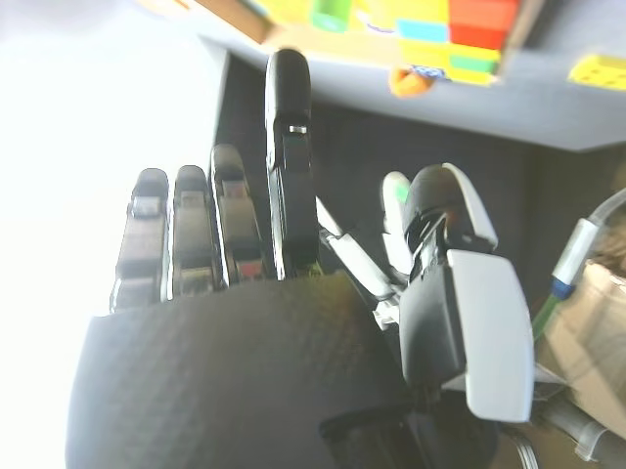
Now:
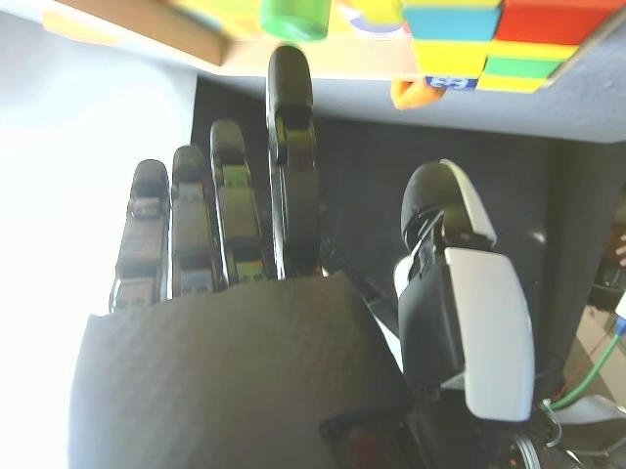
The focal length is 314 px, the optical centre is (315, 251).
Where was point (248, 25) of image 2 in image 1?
[289, 15]
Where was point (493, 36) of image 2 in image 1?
[448, 40]
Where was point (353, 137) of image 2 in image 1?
[355, 125]
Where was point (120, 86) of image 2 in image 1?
[164, 52]
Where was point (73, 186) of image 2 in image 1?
[116, 132]
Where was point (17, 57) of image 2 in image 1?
[86, 16]
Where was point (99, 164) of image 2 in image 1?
[139, 116]
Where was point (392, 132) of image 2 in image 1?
[390, 123]
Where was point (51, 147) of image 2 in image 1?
[103, 95]
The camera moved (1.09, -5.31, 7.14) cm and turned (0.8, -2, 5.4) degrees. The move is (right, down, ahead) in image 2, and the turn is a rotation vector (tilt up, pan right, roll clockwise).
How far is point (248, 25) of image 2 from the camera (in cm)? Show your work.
Match in image 1: (289, 15)
Lens distortion: too large to triangulate
Depth by eye ≈ 19.9 cm
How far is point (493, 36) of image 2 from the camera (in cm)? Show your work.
Match in image 1: (448, 40)
Lens distortion: too large to triangulate
Depth by eye ≈ 9.9 cm
